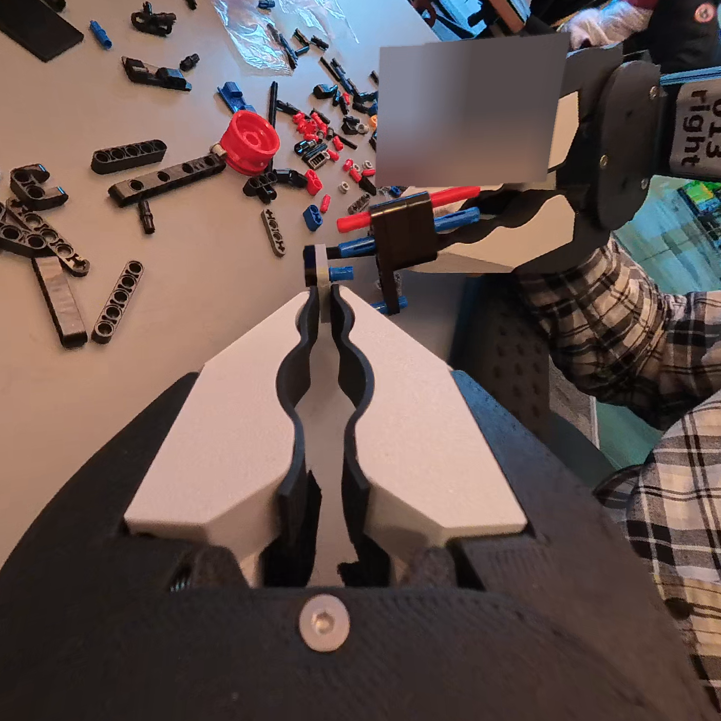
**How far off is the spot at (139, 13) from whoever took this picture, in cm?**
21.8 cm

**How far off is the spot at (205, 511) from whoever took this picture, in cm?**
6.5 cm

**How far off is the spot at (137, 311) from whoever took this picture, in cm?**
17.1 cm

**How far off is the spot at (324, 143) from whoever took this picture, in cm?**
30.2 cm

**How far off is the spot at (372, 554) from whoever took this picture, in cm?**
20.5 cm

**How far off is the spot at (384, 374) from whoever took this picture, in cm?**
9.6 cm

